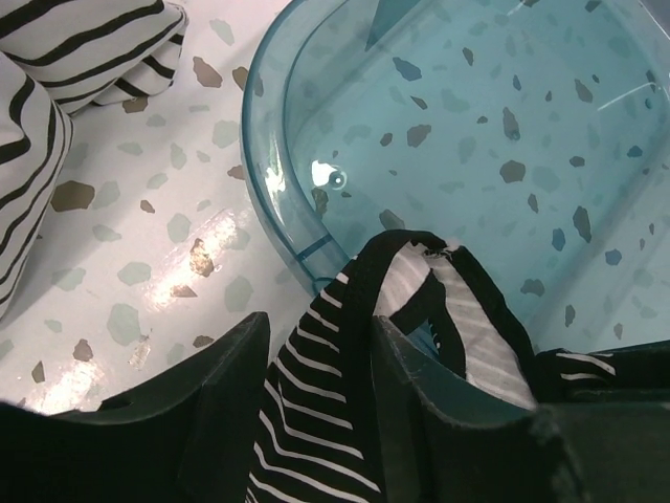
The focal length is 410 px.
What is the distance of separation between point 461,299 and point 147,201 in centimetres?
16.7

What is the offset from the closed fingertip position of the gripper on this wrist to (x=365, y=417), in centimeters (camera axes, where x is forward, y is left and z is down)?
(0.6, -1.7, 3.7)

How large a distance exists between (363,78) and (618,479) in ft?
0.848

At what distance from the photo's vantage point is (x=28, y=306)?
0.643 feet

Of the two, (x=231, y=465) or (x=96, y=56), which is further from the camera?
(x=96, y=56)

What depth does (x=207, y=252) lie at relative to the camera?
0.221m

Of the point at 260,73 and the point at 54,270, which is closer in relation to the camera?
the point at 260,73

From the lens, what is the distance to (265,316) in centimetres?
14.0

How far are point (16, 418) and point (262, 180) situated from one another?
0.125 metres

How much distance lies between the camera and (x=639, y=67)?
1.056 feet

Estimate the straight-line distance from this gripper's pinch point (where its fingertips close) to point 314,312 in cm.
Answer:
0.4

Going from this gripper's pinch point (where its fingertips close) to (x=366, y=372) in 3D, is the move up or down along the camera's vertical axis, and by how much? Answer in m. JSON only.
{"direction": "down", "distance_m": 0.019}

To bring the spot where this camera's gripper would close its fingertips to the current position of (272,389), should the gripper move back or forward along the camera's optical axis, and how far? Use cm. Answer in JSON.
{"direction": "forward", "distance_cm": 2.0}

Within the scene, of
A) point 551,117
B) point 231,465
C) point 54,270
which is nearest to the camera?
point 231,465

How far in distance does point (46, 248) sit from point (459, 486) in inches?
8.75

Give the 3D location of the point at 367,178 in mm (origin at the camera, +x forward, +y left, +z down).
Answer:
(251, -16, -47)

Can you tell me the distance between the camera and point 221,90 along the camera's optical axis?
231 mm

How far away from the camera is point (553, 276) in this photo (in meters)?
0.281

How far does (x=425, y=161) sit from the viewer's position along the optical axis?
0.262m

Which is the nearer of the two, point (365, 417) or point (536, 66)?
point (365, 417)

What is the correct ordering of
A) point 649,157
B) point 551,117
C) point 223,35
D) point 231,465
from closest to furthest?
point 231,465 → point 223,35 → point 551,117 → point 649,157

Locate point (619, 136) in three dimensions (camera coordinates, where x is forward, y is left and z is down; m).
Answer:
(0.310, -0.213, -0.091)

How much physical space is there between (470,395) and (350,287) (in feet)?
0.238

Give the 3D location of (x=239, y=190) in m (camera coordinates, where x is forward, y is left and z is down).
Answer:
(0.229, 0.058, -0.036)

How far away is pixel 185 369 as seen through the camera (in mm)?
91

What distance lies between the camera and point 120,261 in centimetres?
20.9

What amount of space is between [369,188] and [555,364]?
13.9cm
